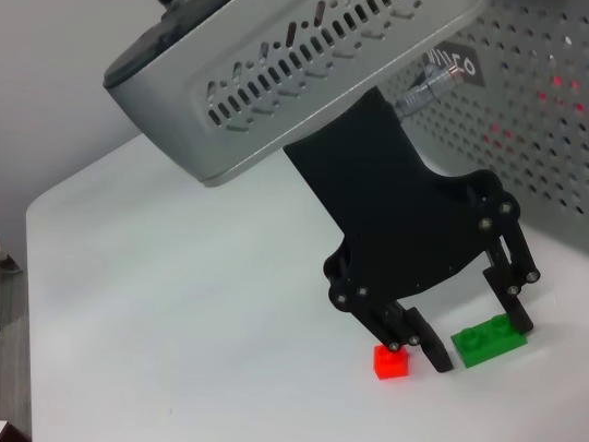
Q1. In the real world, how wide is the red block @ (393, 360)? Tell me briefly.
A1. Just about 1.7 centimeters.

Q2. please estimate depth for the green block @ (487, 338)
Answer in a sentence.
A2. That's 32.3 centimeters.

